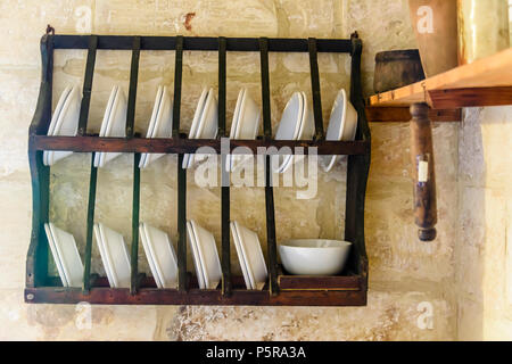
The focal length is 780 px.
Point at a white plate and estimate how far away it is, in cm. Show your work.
Pixel: (339, 126)
Edge pixels: (328, 171), (346, 92)
Size in pixels = √((346 - 328)² + (171 - 92)²) = 81 px
True size ≈ 23.0 cm
Distance = focal length · true size / size in pixels = 780 · 23.0 / 81 = 221.5 cm
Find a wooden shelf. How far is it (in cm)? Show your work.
Pixel: (181, 146)
Edge pixels: (31, 173), (365, 183)
Size in pixels = √((365 - 31)² + (183 - 173)²) = 334 px
True size ≈ 93.9 cm
Distance = focal length · true size / size in pixels = 780 · 93.9 / 334 = 219.3 cm
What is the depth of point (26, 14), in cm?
238.6
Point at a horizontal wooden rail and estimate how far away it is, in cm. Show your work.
Pixel: (196, 297)
Edge pixels: (25, 297), (363, 300)
Size in pixels = √((363 - 25)² + (300 - 297)²) = 338 px
True size ≈ 94.5 cm
Distance = focal length · true size / size in pixels = 780 · 94.5 / 338 = 218.1 cm
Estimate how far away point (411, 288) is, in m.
2.385
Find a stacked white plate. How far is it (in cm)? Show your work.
Pixel: (159, 123)
Edge pixels: (145, 167), (166, 87)
Size in pixels = √((166 - 145)² + (167 - 87)²) = 83 px
True size ≈ 23.7 cm
Distance = focal length · true size / size in pixels = 780 · 23.7 / 83 = 222.7 cm
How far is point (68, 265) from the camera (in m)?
2.233
